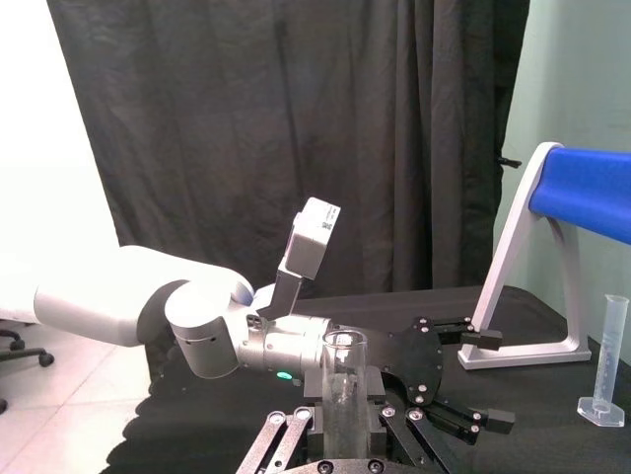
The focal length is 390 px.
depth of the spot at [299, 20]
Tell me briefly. The range from the camera to the spot at [299, 20] is 103.5 cm.
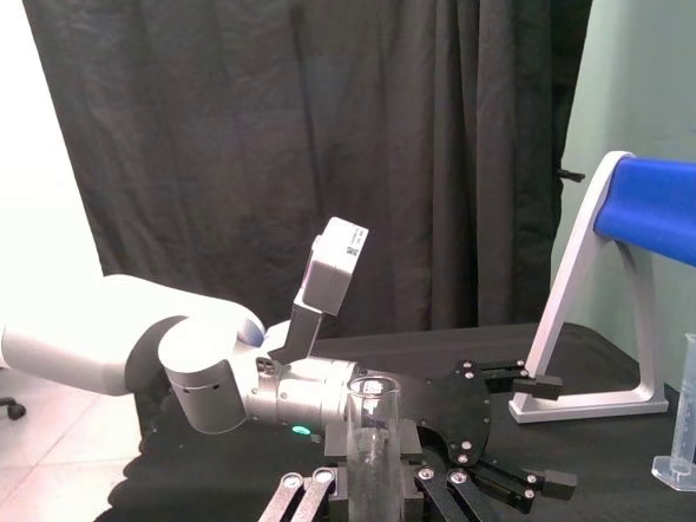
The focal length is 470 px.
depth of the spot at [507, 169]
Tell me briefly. The range from the camera to the spot at [507, 169] is 80.3 cm.
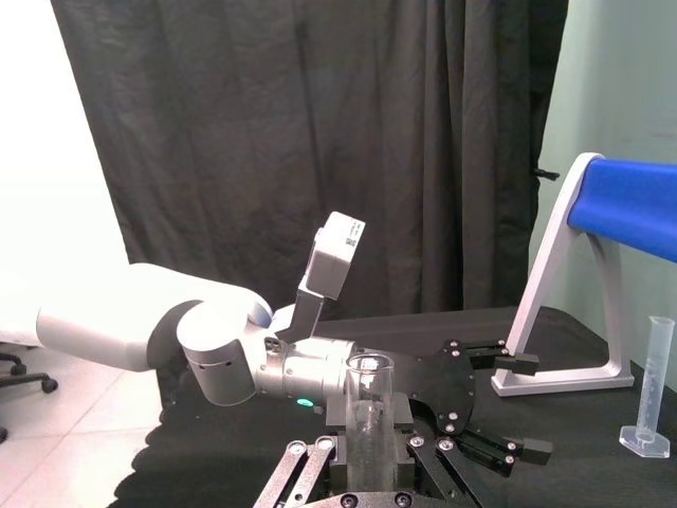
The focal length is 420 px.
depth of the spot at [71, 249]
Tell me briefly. The range from the camera to the spot at [71, 249] is 155.1 cm.
